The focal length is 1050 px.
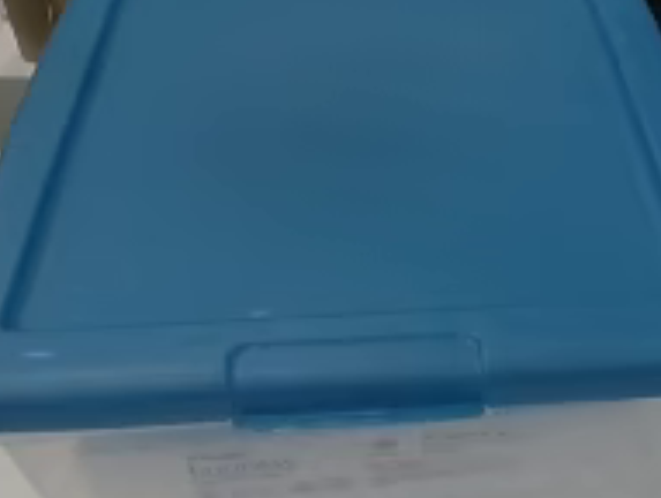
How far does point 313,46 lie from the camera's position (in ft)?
1.664

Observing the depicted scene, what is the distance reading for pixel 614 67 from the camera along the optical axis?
1.524 feet

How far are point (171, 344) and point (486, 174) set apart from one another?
0.479 feet

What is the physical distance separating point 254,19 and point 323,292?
0.205m

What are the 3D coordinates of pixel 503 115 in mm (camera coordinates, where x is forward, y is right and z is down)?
(449, 74, -58)

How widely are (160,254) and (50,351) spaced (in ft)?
0.199

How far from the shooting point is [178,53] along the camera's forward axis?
510 millimetres

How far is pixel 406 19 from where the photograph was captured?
1.703 feet

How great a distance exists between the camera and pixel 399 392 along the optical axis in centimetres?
34.1

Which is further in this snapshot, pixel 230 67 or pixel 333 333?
pixel 230 67

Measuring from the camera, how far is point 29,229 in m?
0.408

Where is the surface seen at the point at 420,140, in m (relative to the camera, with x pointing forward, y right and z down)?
(0.443, 0.038, -0.046)

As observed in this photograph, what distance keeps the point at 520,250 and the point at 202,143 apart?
15.0 cm

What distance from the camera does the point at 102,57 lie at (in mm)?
510

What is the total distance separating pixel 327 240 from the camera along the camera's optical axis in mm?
399

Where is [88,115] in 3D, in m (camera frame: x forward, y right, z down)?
(0.472, -0.106, -0.059)

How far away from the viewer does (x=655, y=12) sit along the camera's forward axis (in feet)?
3.997

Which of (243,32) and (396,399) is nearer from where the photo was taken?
(396,399)

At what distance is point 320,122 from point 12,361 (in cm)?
17.1

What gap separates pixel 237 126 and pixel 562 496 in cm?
20.9
